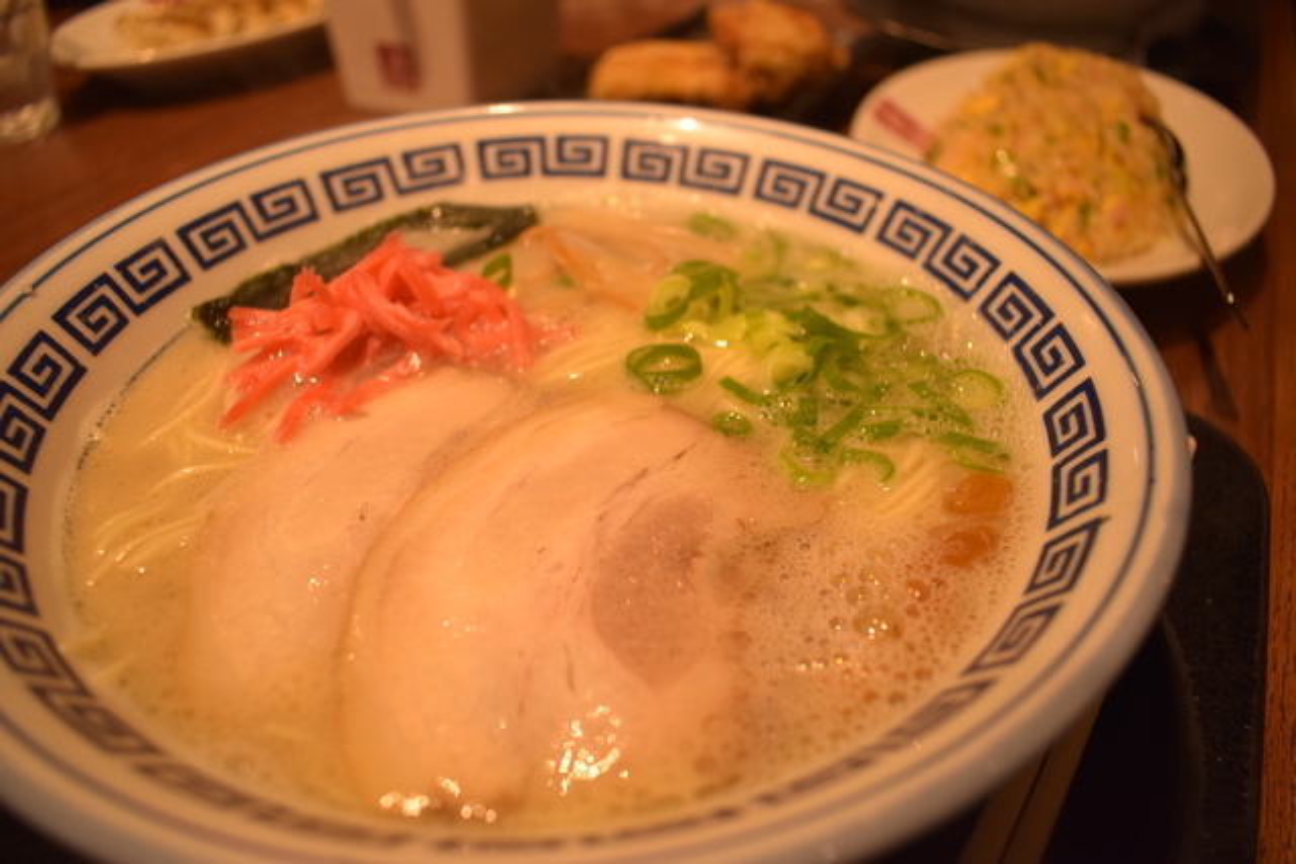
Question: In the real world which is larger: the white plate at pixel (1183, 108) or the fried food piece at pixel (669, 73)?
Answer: The white plate.

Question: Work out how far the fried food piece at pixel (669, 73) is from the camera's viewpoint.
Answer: ~41.9 cm.

